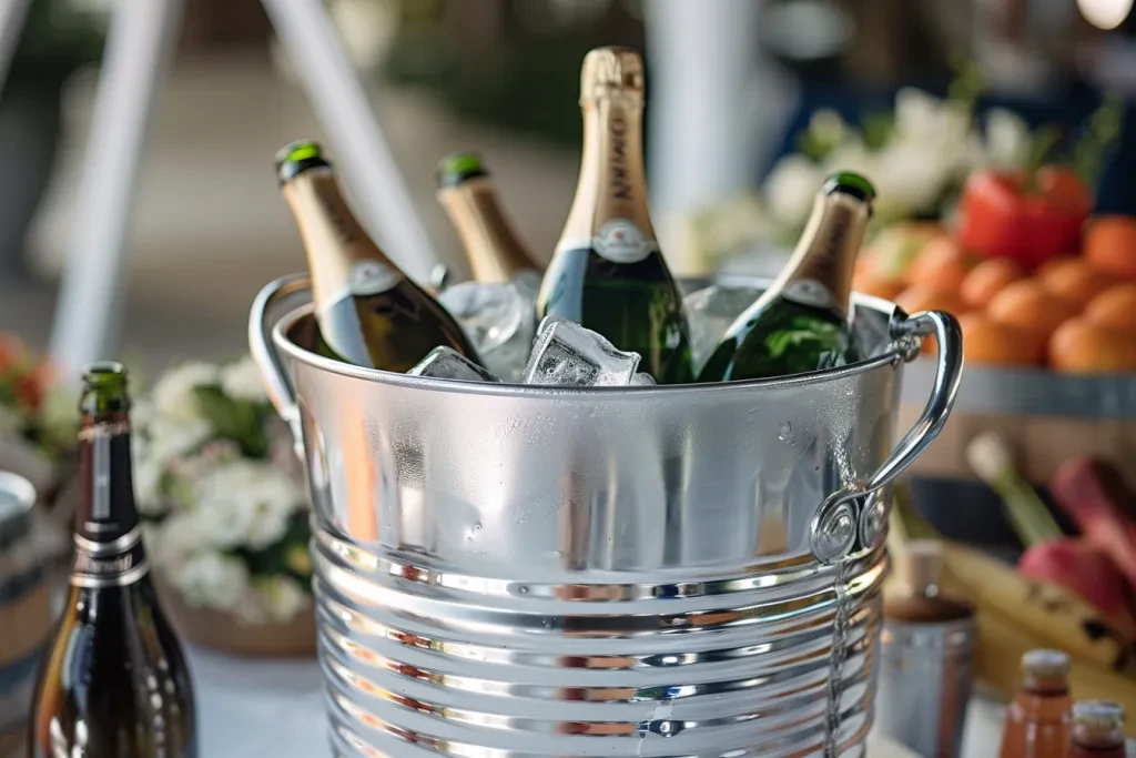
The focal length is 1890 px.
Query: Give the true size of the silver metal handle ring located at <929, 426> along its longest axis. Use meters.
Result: 0.126 m
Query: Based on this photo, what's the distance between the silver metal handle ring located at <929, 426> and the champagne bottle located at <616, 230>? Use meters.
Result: 0.230 m
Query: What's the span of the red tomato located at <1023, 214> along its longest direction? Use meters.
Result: 0.110 m
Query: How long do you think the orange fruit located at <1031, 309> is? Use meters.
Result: 0.063 m
